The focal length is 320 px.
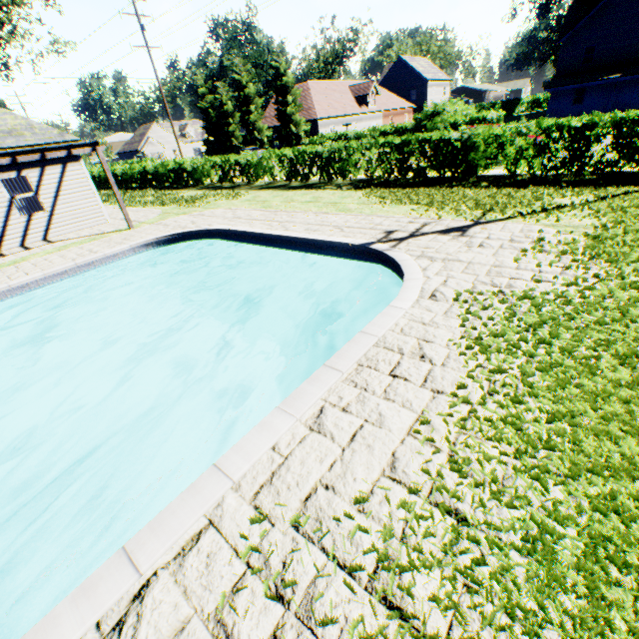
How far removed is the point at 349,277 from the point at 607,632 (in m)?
7.39

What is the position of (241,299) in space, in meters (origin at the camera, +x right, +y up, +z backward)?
(-3.09, 0.81, -12.59)

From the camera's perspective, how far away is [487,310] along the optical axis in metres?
4.62

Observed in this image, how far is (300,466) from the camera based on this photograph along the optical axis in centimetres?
288

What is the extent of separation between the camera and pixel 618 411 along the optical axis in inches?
113

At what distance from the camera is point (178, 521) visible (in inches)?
101

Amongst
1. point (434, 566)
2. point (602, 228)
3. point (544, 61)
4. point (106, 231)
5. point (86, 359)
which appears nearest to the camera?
point (434, 566)

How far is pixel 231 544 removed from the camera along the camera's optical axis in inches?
94.5

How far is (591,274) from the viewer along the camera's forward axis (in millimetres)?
5145

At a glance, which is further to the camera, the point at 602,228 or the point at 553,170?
the point at 553,170

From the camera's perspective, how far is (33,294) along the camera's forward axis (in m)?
9.20

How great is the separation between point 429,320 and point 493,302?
1.09m

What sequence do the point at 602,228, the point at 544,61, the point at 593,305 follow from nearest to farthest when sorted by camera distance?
the point at 593,305
the point at 602,228
the point at 544,61

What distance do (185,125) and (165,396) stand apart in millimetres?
81179

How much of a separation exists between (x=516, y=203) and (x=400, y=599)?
9605mm

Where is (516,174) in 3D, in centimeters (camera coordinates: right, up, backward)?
(748, 551, -1212)

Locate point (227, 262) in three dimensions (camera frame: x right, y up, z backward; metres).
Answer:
(-3.43, 2.13, -11.87)

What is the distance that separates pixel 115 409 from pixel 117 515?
3.11m

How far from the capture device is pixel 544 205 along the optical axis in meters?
8.64

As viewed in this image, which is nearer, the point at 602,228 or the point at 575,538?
the point at 575,538

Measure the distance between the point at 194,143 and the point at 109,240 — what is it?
73450 millimetres

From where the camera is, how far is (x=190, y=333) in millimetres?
11023

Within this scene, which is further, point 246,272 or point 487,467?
point 246,272
